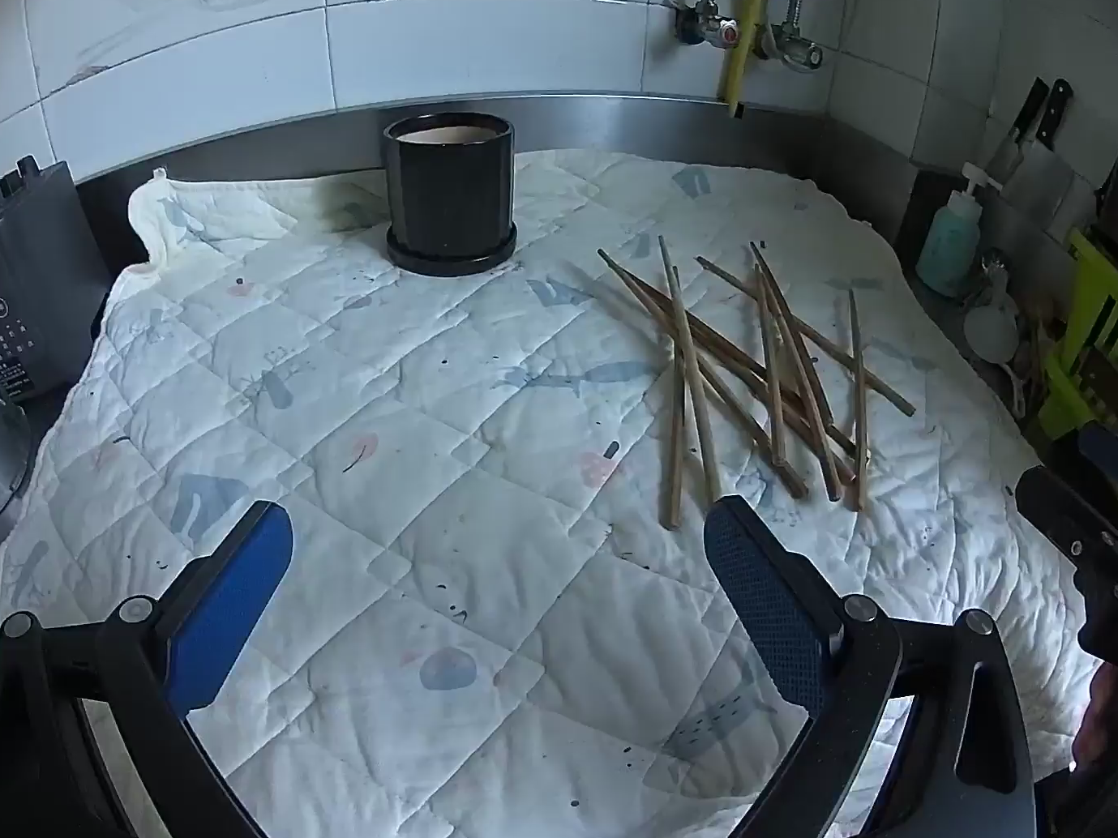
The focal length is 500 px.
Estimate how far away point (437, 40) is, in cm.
41.1
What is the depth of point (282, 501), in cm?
23.6
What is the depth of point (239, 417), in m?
0.278
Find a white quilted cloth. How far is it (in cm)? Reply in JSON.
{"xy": [484, 651], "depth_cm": 18.2}
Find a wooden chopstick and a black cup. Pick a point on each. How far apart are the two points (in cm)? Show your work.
Wooden chopstick: at (826, 344), depth: about 32.4 cm
Black cup: at (447, 164), depth: about 34.2 cm
Difference in the image plane: about 31.7 cm
Depth difference = 34.2 - 32.4 = 1.8 cm
Total distance = sqrt(difference in the image plane^2 + depth difference^2) = sqrt(31.7^2 + 1.8^2) = 31.8 cm
